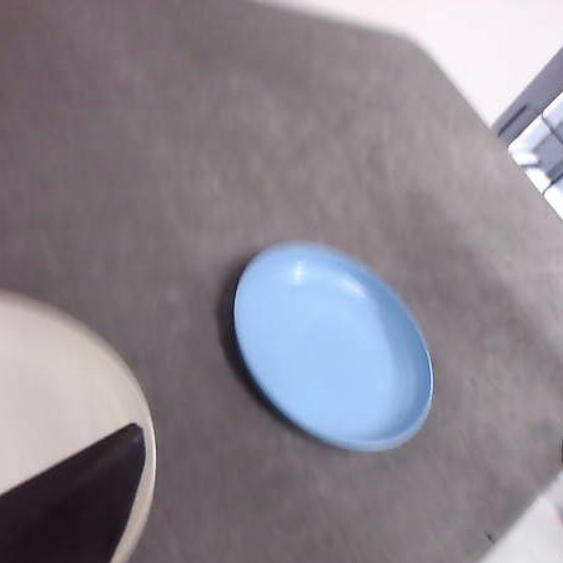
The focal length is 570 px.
Compared with the jaws, is the blue plate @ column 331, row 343 on the left or the right?
left
In the approach direction, what's the distance between the fingertips and the blue plate? In mm, please.
358 millimeters
